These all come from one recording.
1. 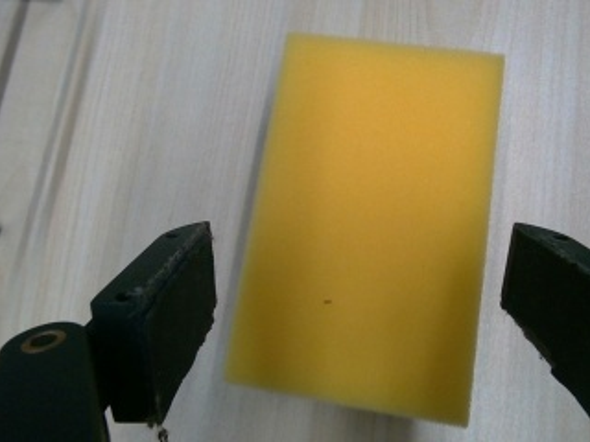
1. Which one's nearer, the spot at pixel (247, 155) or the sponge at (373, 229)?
The sponge at (373, 229)
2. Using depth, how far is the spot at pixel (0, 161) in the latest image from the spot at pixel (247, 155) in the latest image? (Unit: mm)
103mm
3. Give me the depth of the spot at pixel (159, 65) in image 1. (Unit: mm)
172mm
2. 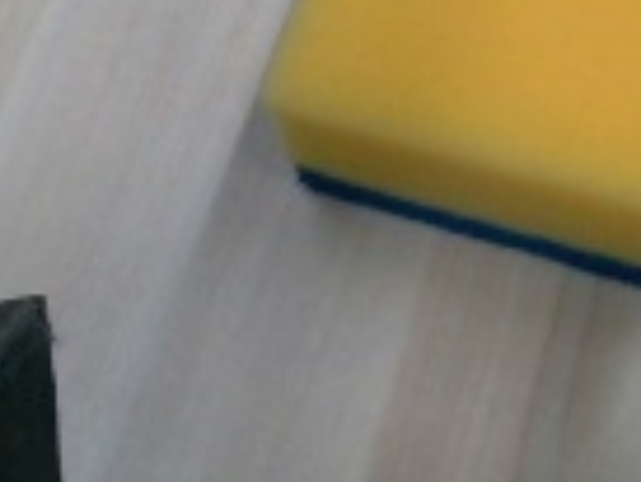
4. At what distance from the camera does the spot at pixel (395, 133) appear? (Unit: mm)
137mm
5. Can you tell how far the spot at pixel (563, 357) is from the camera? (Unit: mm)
158mm
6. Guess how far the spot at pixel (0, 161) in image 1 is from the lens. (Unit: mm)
173mm
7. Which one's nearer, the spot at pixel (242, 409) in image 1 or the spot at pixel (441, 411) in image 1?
The spot at pixel (441, 411) in image 1
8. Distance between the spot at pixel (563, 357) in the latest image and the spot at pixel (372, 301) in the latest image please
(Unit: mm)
32mm
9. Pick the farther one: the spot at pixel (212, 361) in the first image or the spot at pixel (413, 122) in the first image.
The spot at pixel (212, 361) in the first image
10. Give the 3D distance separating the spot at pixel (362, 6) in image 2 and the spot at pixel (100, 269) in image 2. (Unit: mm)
65mm
